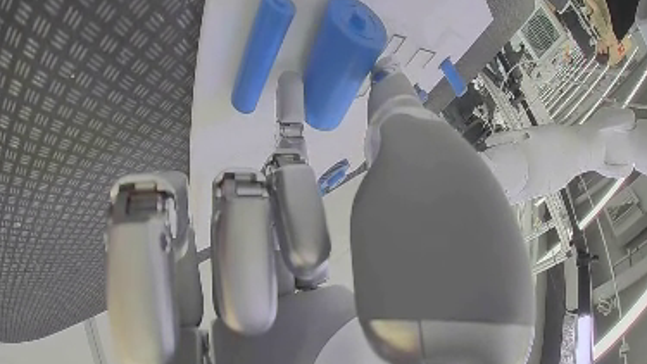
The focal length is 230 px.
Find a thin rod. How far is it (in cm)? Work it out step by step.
Position in the image: (261, 49)
Opposite edges: (246, 47), (276, 57)
Span in the image = sqrt((276 - 246)^2 + (57 - 47)^2) = 32 px
True span ≈ 1.3 cm
Depth = focal length * true span / span in the image = 230 * 1.3 / 32 = 9.3 cm
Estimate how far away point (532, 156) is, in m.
0.32
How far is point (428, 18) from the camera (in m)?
0.17
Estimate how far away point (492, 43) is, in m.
0.42
